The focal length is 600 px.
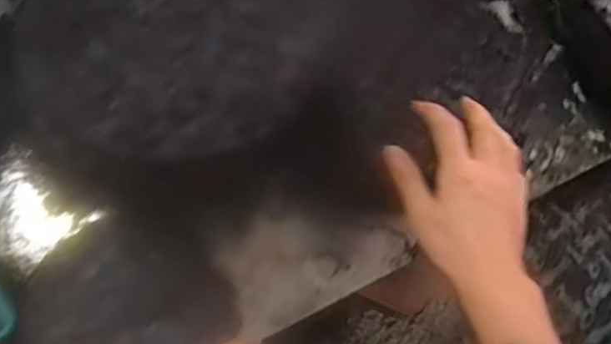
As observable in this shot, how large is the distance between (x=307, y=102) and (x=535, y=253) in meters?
0.328

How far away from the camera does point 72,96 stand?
35.9cm

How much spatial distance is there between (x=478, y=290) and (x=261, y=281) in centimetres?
25.5

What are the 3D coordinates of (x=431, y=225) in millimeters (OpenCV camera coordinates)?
(82, 36, 441)

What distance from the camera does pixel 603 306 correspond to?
741mm

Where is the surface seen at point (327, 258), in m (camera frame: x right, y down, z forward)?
(0.018, 0.089, 0.641)

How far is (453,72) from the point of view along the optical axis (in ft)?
1.879

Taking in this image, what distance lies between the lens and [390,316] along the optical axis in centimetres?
130.6

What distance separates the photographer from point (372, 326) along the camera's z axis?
1295mm

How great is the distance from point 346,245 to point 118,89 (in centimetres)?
34.5

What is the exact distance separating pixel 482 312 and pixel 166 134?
0.752 feet

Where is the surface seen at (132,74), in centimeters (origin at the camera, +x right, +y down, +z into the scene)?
(-11.1, -6.2, 37.1)

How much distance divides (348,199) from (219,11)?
0.308 metres

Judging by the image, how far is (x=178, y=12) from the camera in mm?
387

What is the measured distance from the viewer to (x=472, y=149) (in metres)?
0.472

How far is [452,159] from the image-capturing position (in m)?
0.459

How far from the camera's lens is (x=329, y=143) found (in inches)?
25.37

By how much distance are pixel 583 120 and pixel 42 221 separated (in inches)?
23.79
